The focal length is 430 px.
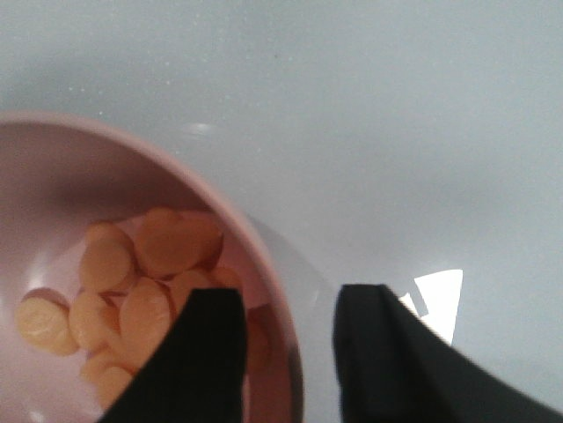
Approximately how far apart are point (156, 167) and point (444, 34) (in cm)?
10.6

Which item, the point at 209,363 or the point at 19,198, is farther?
the point at 19,198

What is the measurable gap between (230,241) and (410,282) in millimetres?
68

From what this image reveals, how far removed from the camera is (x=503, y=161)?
0.149 meters

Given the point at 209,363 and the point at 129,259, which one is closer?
the point at 209,363

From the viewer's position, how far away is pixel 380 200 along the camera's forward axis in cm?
15.6

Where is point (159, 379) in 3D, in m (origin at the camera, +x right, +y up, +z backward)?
(-0.023, -0.032, -0.079)

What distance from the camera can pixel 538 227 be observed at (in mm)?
150

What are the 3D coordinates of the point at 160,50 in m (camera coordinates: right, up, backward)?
(-0.045, 0.054, -0.156)

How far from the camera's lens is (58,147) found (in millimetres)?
131

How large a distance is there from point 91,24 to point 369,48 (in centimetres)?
9.8

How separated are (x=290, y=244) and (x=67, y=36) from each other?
11.0 centimetres

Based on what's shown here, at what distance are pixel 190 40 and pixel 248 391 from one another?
0.404ft

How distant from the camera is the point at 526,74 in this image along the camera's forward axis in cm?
14.5

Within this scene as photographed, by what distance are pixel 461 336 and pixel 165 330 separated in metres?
0.106

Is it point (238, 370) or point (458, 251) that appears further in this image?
point (458, 251)

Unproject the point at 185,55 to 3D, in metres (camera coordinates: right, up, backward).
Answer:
(-0.036, 0.053, -0.156)

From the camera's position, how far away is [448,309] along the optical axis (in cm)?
15.8

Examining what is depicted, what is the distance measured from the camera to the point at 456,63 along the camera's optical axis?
0.483ft

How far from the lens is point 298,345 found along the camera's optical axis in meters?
0.164

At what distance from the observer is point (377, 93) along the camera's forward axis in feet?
0.498
